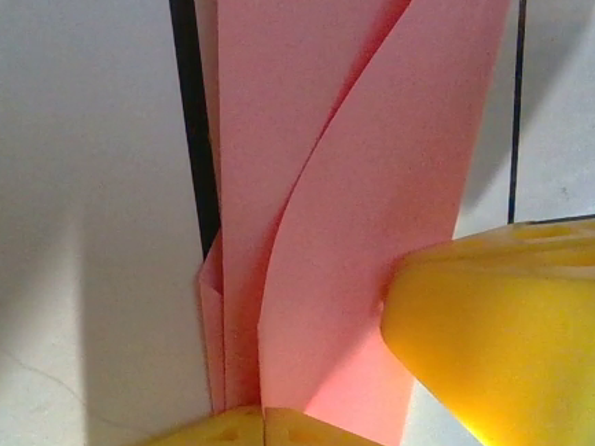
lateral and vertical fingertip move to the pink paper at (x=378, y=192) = 2.3 cm right; 3.4 cm up.
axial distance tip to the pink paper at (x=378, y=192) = 2.6 cm.
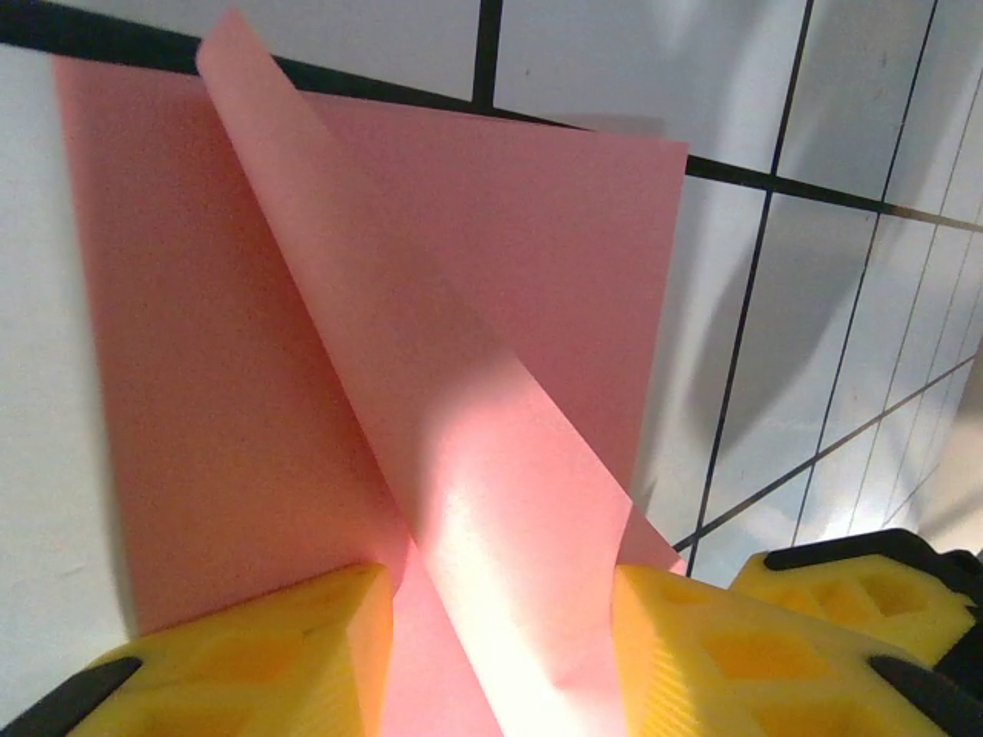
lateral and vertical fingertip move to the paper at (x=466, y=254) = 0.5 cm left; 4.8 cm up.
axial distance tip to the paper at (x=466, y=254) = 1.8 cm.
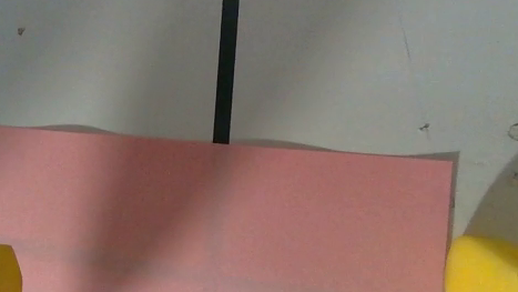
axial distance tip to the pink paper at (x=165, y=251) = 1.2 cm.
